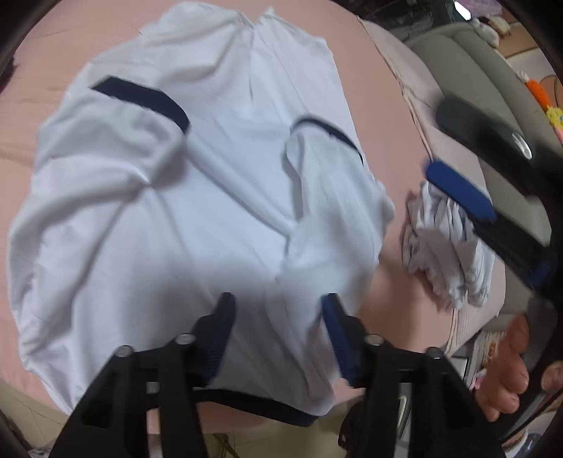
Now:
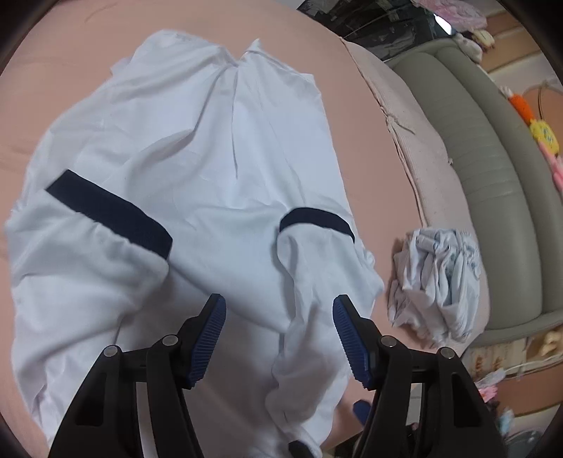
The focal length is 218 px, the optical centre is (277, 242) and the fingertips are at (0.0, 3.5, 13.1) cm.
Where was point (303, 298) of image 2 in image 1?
[310, 186]
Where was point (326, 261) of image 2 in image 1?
[333, 166]
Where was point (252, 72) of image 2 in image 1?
[267, 31]
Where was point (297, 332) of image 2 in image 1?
[304, 225]
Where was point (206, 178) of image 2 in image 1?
[225, 102]
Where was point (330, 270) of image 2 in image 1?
[338, 176]
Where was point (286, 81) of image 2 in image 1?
[299, 41]
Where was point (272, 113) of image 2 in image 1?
[285, 63]
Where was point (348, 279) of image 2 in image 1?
[356, 191]
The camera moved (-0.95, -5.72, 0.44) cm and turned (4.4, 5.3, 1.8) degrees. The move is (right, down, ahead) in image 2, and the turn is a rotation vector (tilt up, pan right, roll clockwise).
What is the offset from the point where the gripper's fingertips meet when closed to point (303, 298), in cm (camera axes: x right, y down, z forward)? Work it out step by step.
In image 1: (310, 186)
Lens distortion: small
Without the rotation = (310, 186) rotated by (-4.4, -5.3, -1.8) degrees = (288, 203)
Shift in y = 203 - 298 = -95 px
Pixels from centre = 203 - 242 = -39 px
Depth = (focal length * move down - pixels from centre * move ahead) / shift = (218 * (-5.72) - (-39) * 0.44) / (-95) = (-1246.96 - (-17.16)) / (-95) = -1229.8 / (-95) = 12.9 cm
Right of the camera = (x - centre x) * depth / focal length = (303 - 277) * 12.9 / 218 = 1.5 cm
Down from the camera = (y - centre y) * depth / focal length = (298 - 242) * 12.9 / 218 = 3.3 cm
Offset = (right, down, depth) - fingertips = (1.5, 3.3, 12.9) - (0.0, 3.5, 13.1) = (1.5, -0.2, -0.2) cm
Between the fingers? yes
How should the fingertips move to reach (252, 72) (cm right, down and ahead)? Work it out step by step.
In image 1: (267, 31)
Lens distortion: too large to triangulate
Estimated depth ~ 18.6 cm
Right of the camera ~ -2.8 cm
Down from the camera ~ -18.8 cm
Offset = (right, down, depth) - fingertips = (-2.8, -18.8, 18.6) - (0.0, 3.5, 13.1) = (-2.8, -22.3, 5.5) cm
Between the fingers? no
